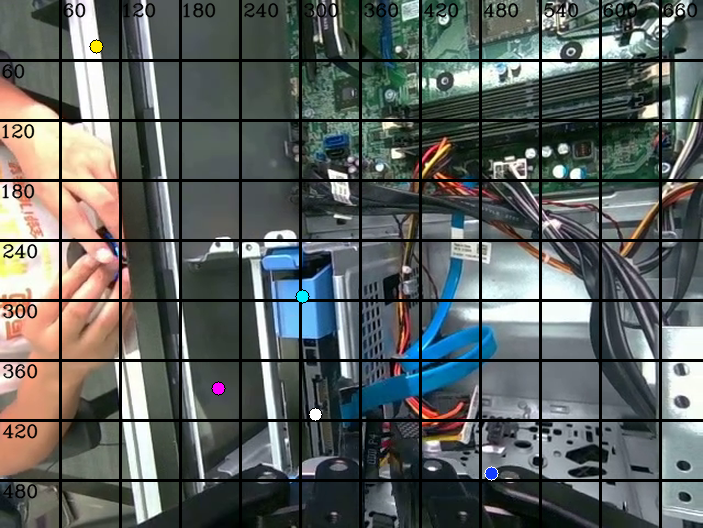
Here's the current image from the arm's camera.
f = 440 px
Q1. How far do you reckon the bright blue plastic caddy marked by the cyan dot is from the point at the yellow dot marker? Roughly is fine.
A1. around 18 in

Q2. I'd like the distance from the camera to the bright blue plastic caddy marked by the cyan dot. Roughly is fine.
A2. around 7 in

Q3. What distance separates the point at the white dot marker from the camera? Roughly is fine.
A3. around 8 in

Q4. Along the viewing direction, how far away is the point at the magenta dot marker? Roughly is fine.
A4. around 9 in

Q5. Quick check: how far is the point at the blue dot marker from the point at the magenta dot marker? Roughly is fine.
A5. around 7 in

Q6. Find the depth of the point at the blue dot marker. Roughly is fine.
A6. around 4 in

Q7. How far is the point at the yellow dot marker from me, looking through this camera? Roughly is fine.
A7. around 18 in

